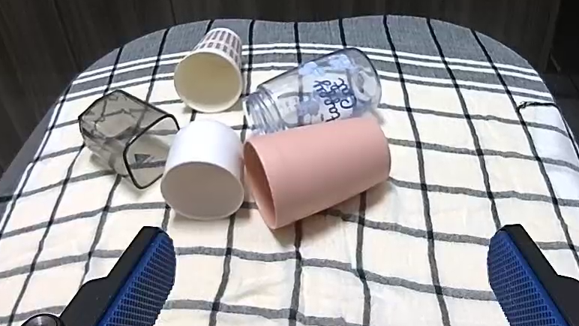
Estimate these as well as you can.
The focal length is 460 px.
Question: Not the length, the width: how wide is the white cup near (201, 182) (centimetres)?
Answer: The white cup near (201, 182) measures 6.2 centimetres across.

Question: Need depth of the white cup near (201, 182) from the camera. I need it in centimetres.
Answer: The distance from the camera to the white cup near (201, 182) is 35.3 centimetres.

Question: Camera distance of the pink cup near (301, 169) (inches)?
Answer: The pink cup near (301, 169) lies at roughly 13.4 inches from the camera.

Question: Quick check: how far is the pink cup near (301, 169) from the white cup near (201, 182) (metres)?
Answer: Straight-line distance, the pink cup near (301, 169) to the white cup near (201, 182): 0.082 metres.

